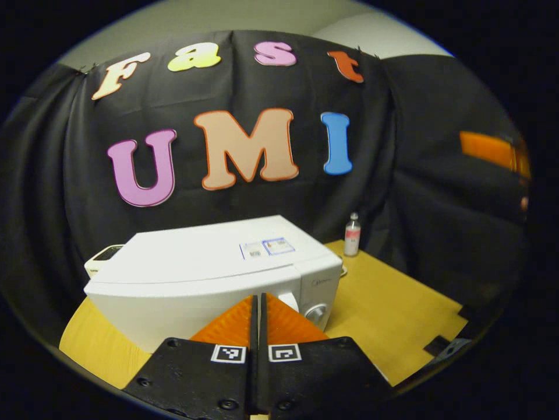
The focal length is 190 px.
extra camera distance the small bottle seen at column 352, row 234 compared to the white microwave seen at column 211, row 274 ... 41 centimetres
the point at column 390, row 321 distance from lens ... 31 centimetres
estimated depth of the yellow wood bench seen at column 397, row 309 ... 35 centimetres
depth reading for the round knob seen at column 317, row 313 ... 25 centimetres
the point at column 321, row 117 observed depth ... 63 centimetres
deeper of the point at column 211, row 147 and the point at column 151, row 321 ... The point at column 211, row 147
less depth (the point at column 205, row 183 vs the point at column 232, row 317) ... The point at column 232, row 317
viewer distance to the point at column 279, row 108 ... 58 centimetres
